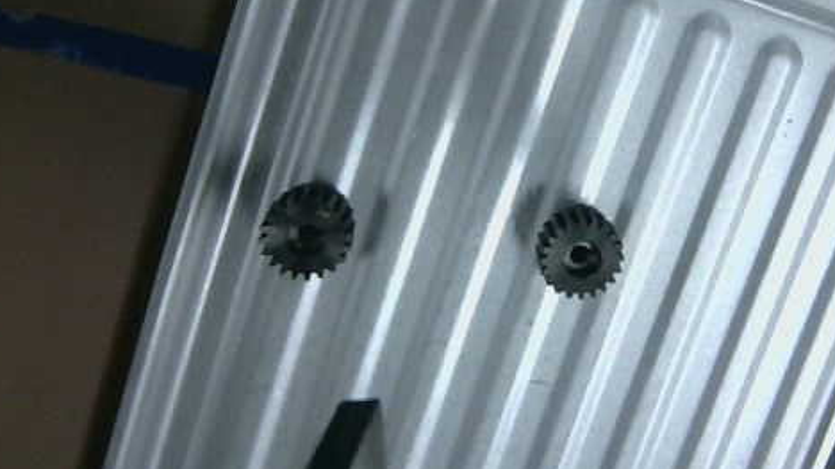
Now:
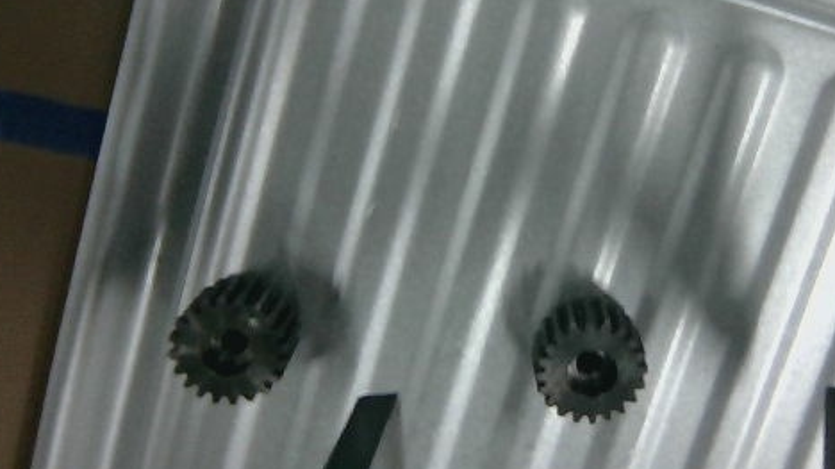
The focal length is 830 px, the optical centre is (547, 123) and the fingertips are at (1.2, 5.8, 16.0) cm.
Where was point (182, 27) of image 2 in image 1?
out of view
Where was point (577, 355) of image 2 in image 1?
[570, 248]
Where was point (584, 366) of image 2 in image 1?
[575, 257]
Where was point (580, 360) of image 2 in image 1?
[572, 252]
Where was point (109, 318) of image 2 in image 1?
[207, 217]
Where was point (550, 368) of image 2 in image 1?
[551, 255]
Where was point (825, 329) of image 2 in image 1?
[756, 234]
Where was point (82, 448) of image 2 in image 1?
[178, 320]
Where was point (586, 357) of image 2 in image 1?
[576, 250]
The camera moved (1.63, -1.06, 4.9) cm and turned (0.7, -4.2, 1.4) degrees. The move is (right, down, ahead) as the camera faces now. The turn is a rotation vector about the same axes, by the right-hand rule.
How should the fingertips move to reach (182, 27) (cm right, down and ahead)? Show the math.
In image 1: out of view, so can't triangulate
Depth by eye ≈ 14.9 cm
Right of the camera = (x − centre x) × depth / focal length = (182 − 547) × 14.9 / 830 = -6.6 cm
Down from the camera = (y − centre y) × depth / focal length = (27 − 123) × 14.9 / 830 = -1.7 cm
From the fingertips = (right, down, depth) − fingertips = (-6.6, -1.7, 14.9) − (1.2, 5.8, 16.0) = (-7.8, -7.5, -1.1) cm
Would closing now pinch that exact spot? no
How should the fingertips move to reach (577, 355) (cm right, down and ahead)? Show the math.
In image 1: (570, 248)
Lens distortion: small
Without the rotation = (570, 248) rotated by (-0.7, 4.2, -1.4) degrees = (634, 258)
Shift in y = 258 − 355 = -97 px
Pixels from centre = 258 − 123 = 135 px
Depth = (focal length × move down − pixels from centre × move ahead) / shift = (830 × (-1.06) − 135 × 4.9) / (-97) = (-879.8 − 661.5) / (-97) = -1541.3 / (-97) = 15.9 cm
Right of the camera = (x − centre x) × depth / focal length = (577 − 547) × 15.9 / 830 = 0.6 cm
Down from the camera = (y − centre y) × depth / focal length = (355 − 123) × 15.9 / 830 = 4.4 cm
From the fingertips = (right, down, depth) − fingertips = (0.6, 4.4, 15.9) − (1.2, 5.8, 16.0) = (-0.6, -1.4, -0.1) cm
Would closing now pinch that exact spot? maybe
